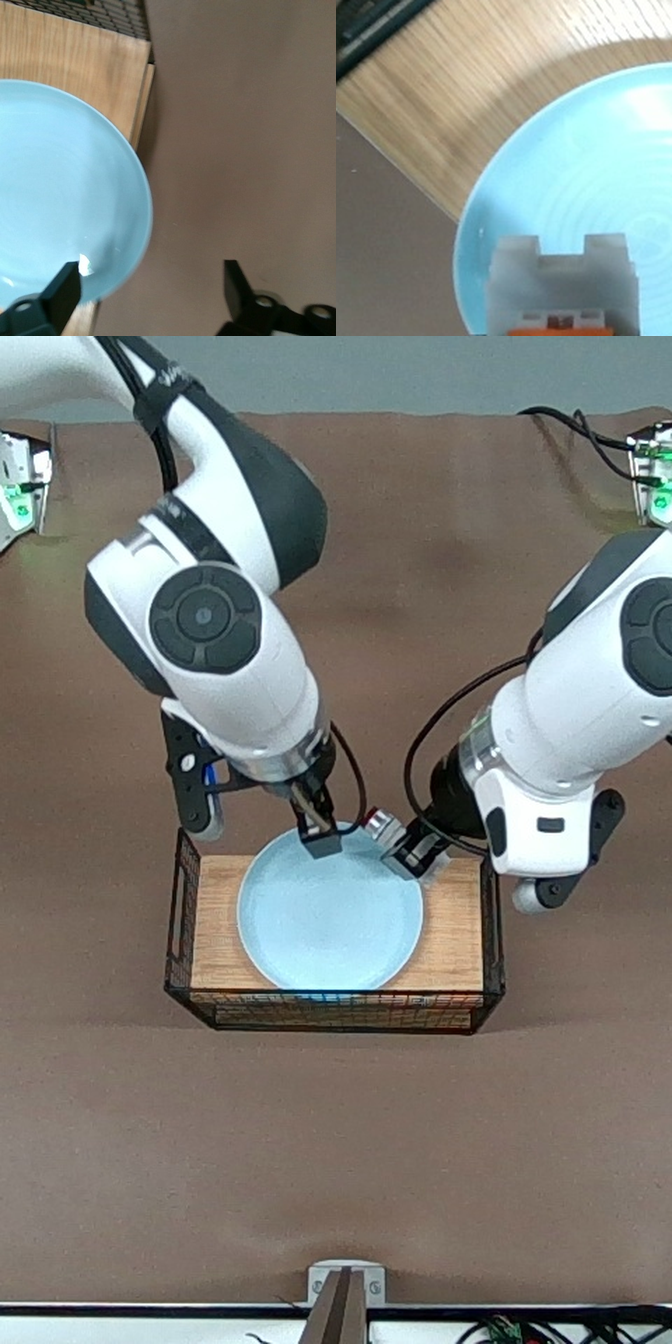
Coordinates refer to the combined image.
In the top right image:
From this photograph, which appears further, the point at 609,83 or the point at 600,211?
the point at 600,211

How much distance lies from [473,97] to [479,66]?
1.3cm

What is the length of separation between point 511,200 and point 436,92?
0.055 metres

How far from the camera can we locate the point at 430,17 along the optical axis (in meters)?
0.243

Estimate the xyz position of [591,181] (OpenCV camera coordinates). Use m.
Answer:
(0.039, 0.006, 0.263)

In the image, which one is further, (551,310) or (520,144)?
(520,144)

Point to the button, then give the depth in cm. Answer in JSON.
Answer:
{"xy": [562, 323], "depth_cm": 14.3}

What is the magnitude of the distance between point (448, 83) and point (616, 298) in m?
0.138

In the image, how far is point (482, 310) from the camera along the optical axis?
26.3 centimetres

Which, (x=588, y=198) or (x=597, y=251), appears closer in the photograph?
(x=597, y=251)

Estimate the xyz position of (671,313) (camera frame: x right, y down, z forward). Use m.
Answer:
(0.086, 0.076, 0.299)

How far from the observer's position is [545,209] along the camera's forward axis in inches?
10.42

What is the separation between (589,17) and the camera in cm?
24.7

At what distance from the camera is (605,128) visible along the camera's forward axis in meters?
0.252

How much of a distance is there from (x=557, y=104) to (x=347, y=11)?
0.142 metres

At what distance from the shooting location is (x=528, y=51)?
251 millimetres

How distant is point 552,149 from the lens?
0.253 metres

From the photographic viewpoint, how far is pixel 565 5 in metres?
0.245
